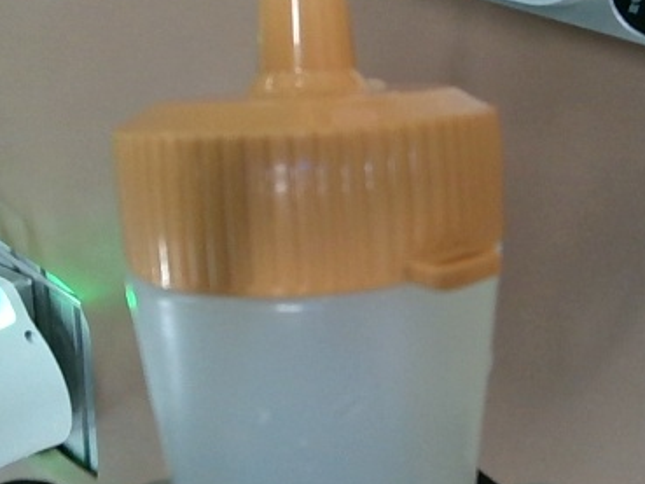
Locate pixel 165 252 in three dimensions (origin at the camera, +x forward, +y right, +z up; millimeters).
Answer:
(85, -19, -1)

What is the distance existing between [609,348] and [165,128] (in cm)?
24.7

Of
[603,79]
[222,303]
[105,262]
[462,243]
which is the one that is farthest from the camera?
[105,262]

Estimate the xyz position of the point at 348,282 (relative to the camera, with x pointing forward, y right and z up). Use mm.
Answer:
(83, 3, -5)

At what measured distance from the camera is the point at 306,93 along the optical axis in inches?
3.61

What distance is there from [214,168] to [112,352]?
49.1 cm

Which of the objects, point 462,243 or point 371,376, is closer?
point 371,376

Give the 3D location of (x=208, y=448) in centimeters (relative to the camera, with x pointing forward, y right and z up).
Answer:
(9.8, -1.5, -2.8)

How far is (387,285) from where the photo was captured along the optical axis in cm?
8.5

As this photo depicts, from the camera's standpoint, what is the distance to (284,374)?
0.291ft

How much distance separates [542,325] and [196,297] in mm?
240

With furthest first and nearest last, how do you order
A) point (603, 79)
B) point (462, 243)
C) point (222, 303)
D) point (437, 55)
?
point (437, 55) > point (603, 79) > point (462, 243) > point (222, 303)

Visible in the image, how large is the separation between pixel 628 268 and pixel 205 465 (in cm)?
21.3

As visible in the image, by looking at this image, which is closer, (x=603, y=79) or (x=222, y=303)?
(x=222, y=303)

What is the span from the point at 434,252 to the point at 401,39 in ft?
0.73

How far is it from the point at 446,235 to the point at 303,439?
0.110ft

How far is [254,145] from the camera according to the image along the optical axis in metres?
0.08

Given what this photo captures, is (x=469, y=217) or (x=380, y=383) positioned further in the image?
(x=469, y=217)

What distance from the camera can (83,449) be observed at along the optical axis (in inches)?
24.95

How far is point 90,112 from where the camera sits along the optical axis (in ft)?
1.48

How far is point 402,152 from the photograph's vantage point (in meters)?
0.08

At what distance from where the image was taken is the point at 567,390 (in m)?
0.30

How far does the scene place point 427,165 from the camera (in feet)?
0.28
